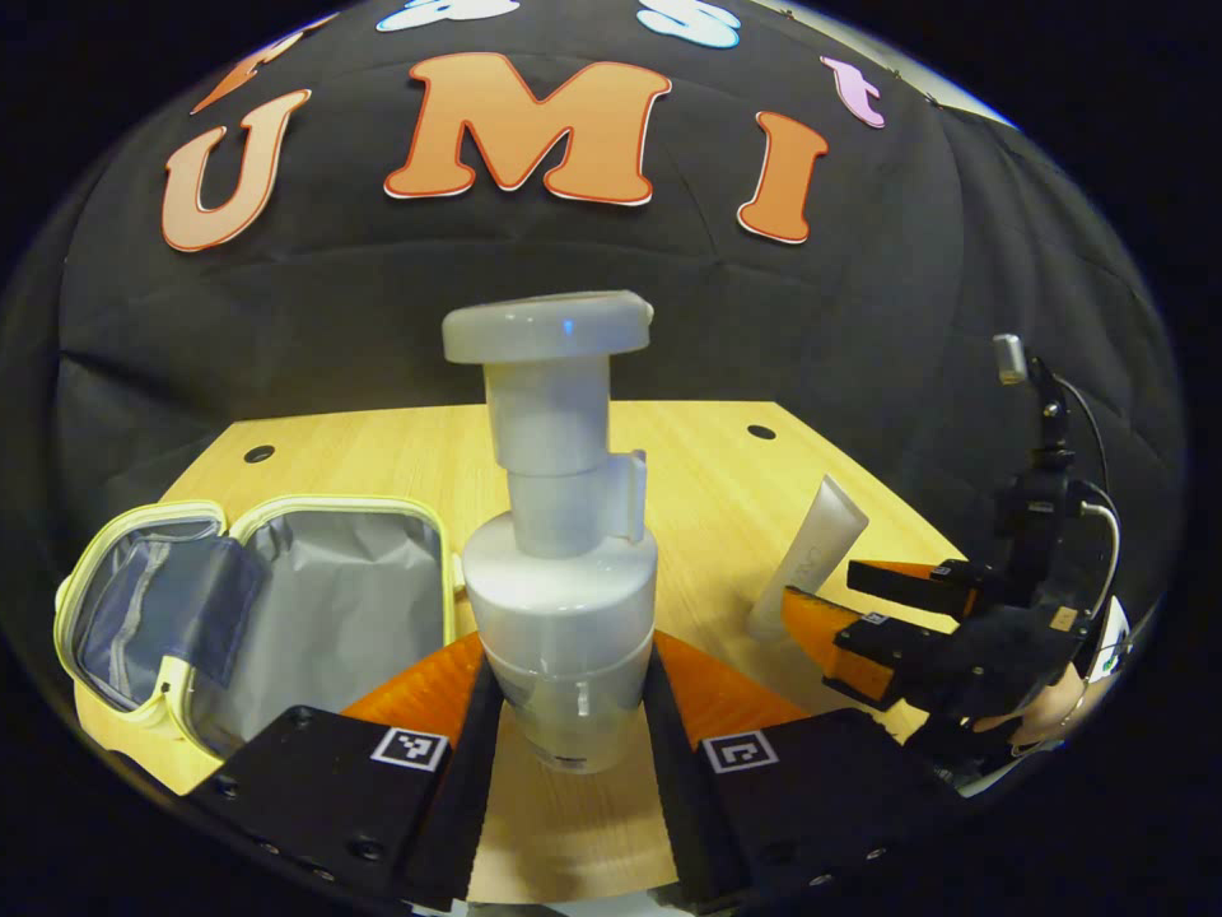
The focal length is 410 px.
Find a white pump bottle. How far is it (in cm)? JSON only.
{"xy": [561, 555], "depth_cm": 9.0}
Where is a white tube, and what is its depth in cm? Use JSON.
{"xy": [834, 524], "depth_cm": 23.8}
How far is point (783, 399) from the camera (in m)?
0.811
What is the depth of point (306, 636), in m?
0.275
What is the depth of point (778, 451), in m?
0.629
